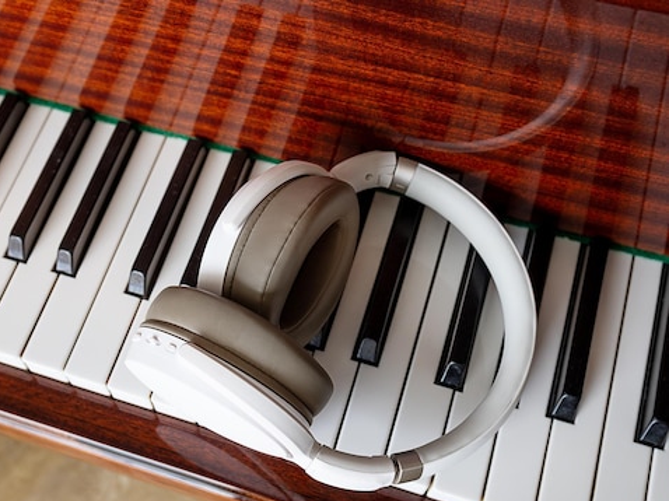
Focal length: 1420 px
[INFO] approx. length of the headphone ear cup @ column 242, row 344: 3 inches.
[INFO] width of the headphone @ column 294, row 300 in scene: 7 inches.
[INFO] Euclidean the black piano key @ column 578, row 332–the piano key @ column 620, row 426: 2 inches.
[INFO] the headphone ear cup @ column 242, row 344 distance from the headphone @ column 294, row 300: 3 inches.
[INFO] distance camera to the piano key @ column 620, row 426: 25 inches.
